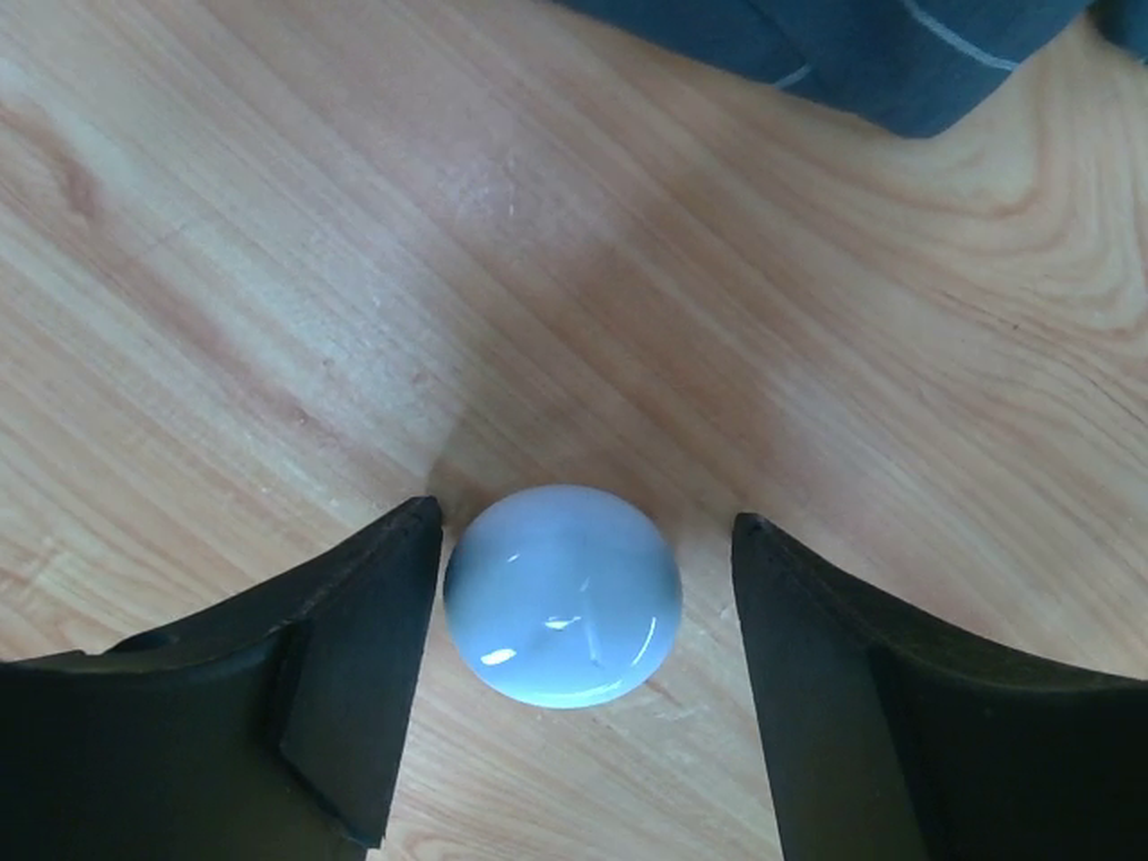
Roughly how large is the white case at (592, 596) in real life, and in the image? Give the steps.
True size ≈ 4.6 cm
Opposite edges: (445, 596), (680, 596)
Size in the image = 680 − 445 = 235 px
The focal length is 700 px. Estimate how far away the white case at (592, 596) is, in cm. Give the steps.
Distance = focal length × true size ÷ size in the image = 700 × 4.6 ÷ 235 = 13.7 cm
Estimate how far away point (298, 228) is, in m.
0.133
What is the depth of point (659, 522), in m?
0.153
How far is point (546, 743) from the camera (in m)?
0.175
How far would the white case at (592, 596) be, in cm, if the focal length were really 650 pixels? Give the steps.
Distance = focal length × true size ÷ size in the image = 650 × 4.6 ÷ 235 = 12.7 cm
